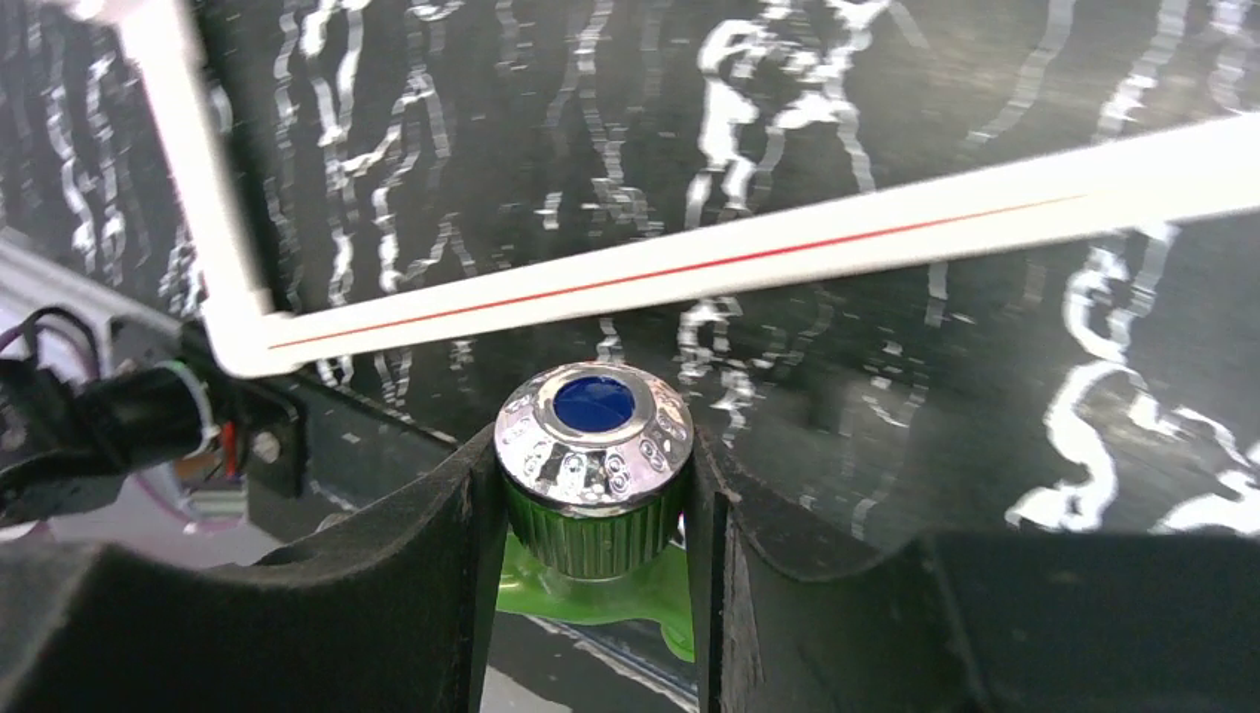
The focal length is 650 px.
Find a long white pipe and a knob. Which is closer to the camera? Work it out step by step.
Long white pipe: pixel (1174, 174), depth ≈ 17.1 cm
Knob: pixel (592, 427), depth ≈ 11.9 cm
Comparison: 11.9 < 17.1
Answer: knob
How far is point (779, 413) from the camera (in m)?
0.26
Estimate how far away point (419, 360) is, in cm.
33.7
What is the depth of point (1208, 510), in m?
0.20
